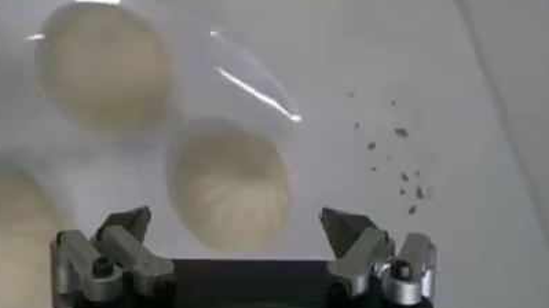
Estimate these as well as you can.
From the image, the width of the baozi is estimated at 3.3 inches.
